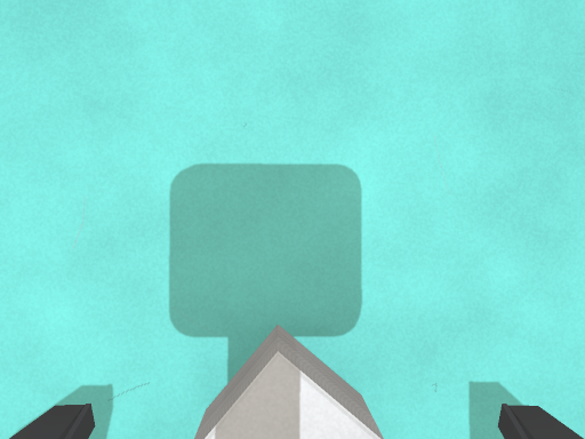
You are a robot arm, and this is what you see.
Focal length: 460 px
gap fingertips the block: 1.4 centimeters.
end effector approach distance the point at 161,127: 3.8 centimeters.
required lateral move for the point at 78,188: Left.
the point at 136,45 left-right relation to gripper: Left.
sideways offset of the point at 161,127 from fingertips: 3.4 centimeters left.
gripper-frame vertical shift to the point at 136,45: 7.6 centimeters up.
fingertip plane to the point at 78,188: 3.1 centimeters.
